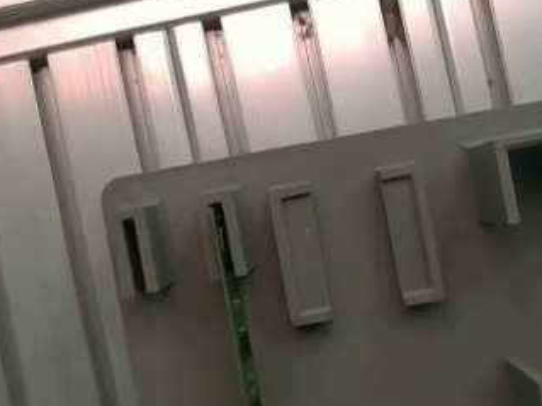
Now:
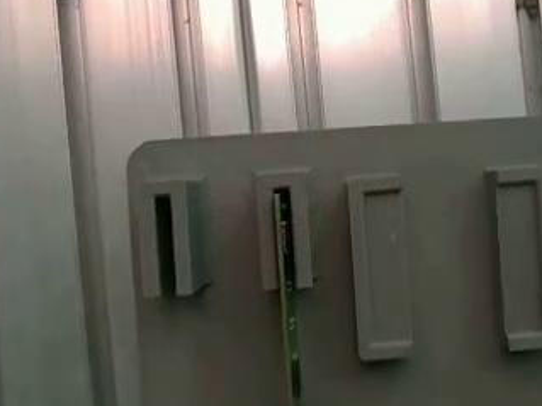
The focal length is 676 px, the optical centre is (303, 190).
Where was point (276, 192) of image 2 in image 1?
[211, 207]
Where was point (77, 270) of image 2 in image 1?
[72, 284]
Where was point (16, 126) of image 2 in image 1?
[11, 178]
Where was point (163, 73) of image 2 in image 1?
[121, 124]
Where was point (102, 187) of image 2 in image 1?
[84, 218]
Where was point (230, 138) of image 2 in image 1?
[175, 169]
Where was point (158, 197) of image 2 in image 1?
[125, 221]
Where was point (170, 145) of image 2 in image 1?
[131, 179]
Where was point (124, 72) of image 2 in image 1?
[90, 126]
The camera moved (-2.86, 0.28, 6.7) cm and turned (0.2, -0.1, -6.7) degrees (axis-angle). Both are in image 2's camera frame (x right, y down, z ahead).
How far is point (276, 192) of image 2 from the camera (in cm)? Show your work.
Same point in image 1: (211, 207)
Lens distortion: small
Without the rotation = (211, 207) rotated by (-0.2, 0.1, 6.7) degrees = (211, 199)
Shift in x = 211 - 276 = -65 px
Pixels from centre = 211 - 303 = -92 px
Depth = (focal length × move right - pixels from centre × move ahead) / shift = (676 × (-2.86) - (-92) × 6.7) / (-65) = (-1933.36 - (-616.4)) / (-65) = -1316.96 / (-65) = 20.3 cm
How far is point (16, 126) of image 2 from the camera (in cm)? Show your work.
Same point in image 1: (11, 178)
Lens distortion: small
Without the rotation = (11, 178) rotated by (-0.2, 0.1, 6.7) degrees = (16, 146)
Shift in y = 146 - 126 = 20 px
Pixels from centre = 146 - 190 = -44 px
Depth = (focal length × move down - pixels from centre × move ahead) / shift = (676 × 0.28 - (-44) × 6.7) / 20 = (189.28 - (-294.8)) / 20 = 484.08 / 20 = 24.2 cm
